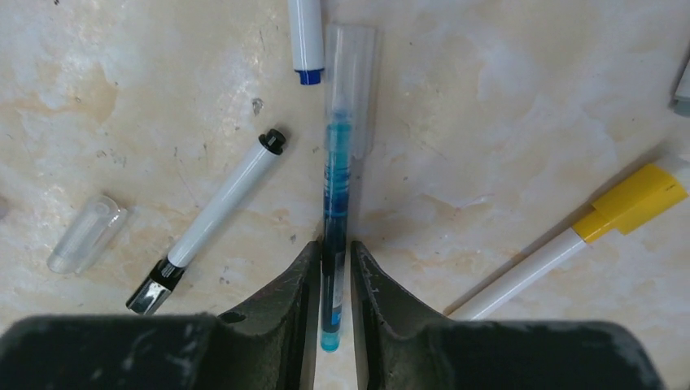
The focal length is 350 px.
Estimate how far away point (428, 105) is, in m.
0.12
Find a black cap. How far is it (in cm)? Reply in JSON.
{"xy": [272, 140], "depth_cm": 12.1}
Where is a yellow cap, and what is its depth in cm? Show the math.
Position in the image: (650, 191)
Endpoints: (615, 186), (640, 225)
Size in pixels = sqrt((640 - 615)^2 + (225 - 186)^2) = 46 px
Physical size ≈ 1.6 cm
Distance from the camera = focal length * physical size / size in pixels = 350 * 1.6 / 46 = 12.2 cm
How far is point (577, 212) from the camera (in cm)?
14.1
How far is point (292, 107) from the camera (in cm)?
12.3
